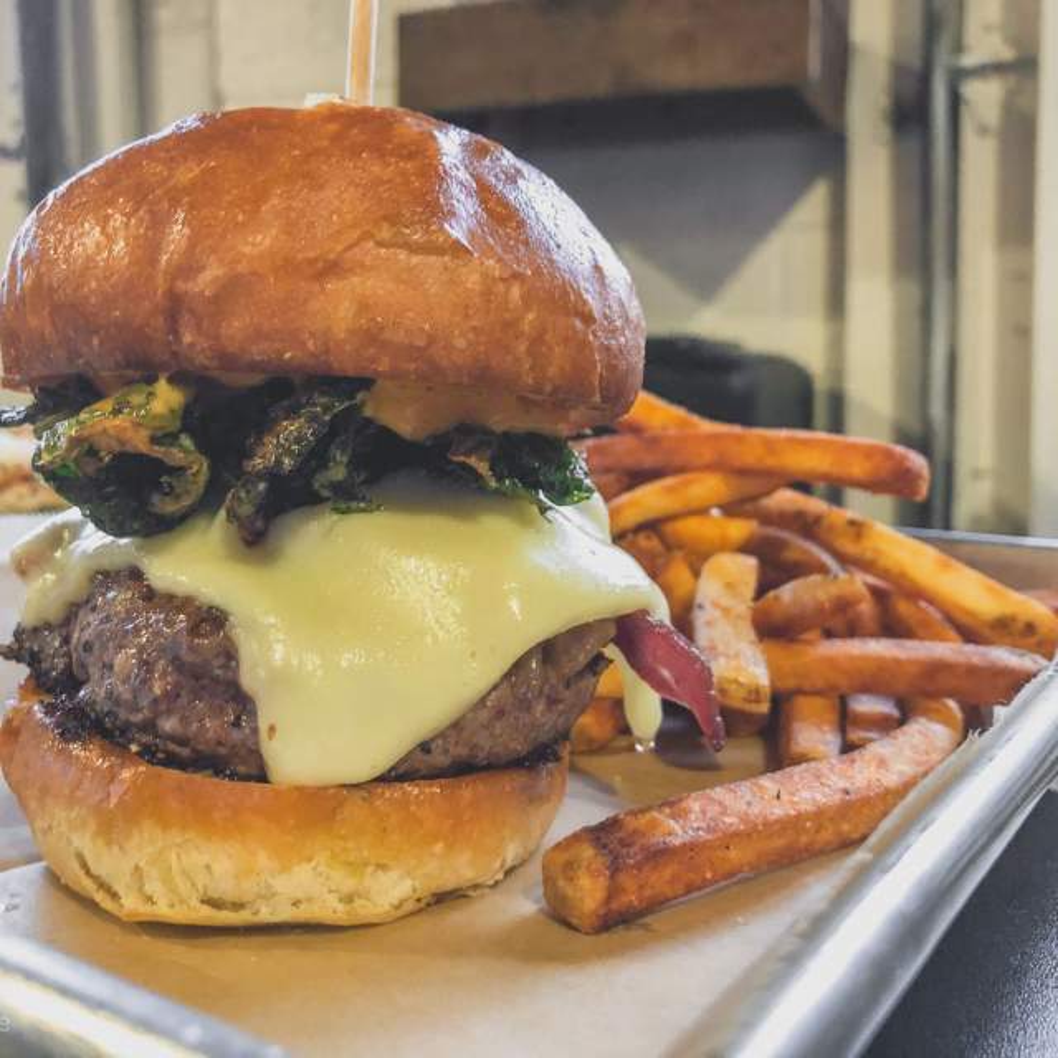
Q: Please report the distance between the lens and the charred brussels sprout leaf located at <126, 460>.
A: 29.0 centimeters
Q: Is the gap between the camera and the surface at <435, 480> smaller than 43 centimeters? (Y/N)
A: Y
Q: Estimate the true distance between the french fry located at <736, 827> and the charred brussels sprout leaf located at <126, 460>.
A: 11.5 centimeters
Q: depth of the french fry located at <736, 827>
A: 29.7 centimeters
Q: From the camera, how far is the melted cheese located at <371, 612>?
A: 28.3 centimeters
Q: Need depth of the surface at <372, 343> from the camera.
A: 27.7 centimeters
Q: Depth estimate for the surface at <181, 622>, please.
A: 28.5 centimeters
